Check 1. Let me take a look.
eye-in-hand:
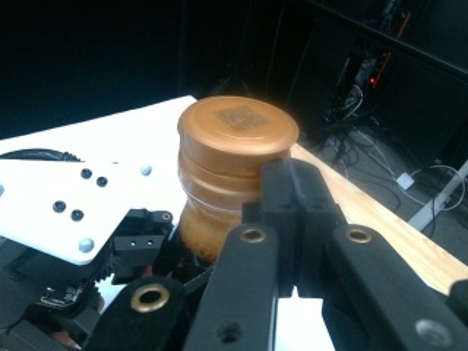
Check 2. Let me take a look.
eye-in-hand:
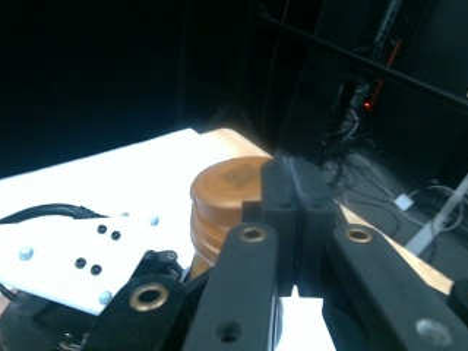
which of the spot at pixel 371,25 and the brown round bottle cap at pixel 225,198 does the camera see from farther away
the spot at pixel 371,25
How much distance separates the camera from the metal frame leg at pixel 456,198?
around 1.378 m
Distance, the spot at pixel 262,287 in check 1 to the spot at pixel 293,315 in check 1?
around 0.282 m
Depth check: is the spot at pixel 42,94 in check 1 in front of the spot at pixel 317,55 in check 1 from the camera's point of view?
yes
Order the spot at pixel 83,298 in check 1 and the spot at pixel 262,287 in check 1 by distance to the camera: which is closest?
the spot at pixel 262,287 in check 1
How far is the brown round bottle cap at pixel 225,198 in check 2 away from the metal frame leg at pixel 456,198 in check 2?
around 1.643 m
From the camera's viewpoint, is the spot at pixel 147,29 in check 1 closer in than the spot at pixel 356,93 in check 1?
yes
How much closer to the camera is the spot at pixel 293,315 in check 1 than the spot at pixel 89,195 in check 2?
0.137 m
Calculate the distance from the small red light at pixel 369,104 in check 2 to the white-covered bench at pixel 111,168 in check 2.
around 1.685 m
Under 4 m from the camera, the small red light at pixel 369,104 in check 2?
yes
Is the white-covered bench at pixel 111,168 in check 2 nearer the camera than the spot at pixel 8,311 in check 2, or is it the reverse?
the spot at pixel 8,311 in check 2
